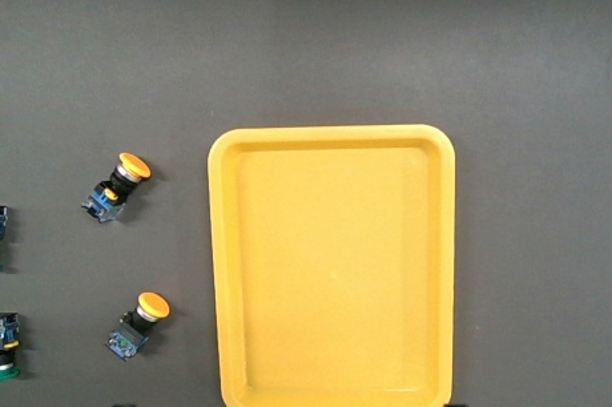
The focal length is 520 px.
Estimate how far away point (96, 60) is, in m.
0.583
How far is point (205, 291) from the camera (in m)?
0.616
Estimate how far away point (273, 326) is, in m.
0.613
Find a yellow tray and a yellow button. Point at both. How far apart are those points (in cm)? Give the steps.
Yellow tray: at (333, 216), depth ~ 58.9 cm
Yellow button: at (156, 306), depth ~ 60.0 cm
Gap across the image ~ 23.1 cm
Depth gap = 60.0 - 58.9 = 1.1 cm
Straight-line distance = sqrt(gap across the image**2 + depth gap**2) = sqrt(23.1**2 + 1.1**2) = 23.1 cm
